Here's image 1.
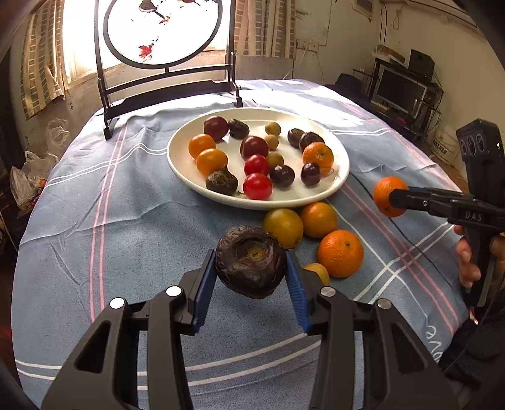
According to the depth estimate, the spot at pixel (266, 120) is 348 mm from the camera.
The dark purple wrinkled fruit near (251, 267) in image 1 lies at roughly 103 mm from the camera.
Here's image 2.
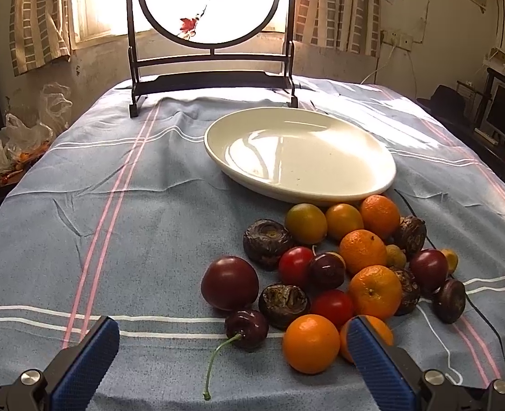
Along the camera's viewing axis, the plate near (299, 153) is 393 mm out.
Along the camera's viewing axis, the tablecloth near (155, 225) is 266 mm out.
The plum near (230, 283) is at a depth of 179 mm.
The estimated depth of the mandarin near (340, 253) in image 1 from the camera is 148 mm.
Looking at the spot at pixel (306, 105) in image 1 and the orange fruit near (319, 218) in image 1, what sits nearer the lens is the orange fruit near (319, 218) in image 1.
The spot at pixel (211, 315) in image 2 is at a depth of 194 mm.
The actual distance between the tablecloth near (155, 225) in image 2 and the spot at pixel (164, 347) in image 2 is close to 131 mm.
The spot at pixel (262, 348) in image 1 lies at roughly 121 mm from the camera.
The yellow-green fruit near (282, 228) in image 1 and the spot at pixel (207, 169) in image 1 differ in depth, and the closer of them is the yellow-green fruit near (282, 228) in image 1.
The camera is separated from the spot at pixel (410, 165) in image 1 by 323 mm.
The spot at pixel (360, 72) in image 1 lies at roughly 1115 mm from the camera.
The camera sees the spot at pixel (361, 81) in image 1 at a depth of 1139 mm.
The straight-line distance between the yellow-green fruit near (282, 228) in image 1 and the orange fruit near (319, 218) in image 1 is 39 mm.
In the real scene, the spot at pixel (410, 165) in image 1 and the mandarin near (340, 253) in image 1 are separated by 365 mm, point to point.
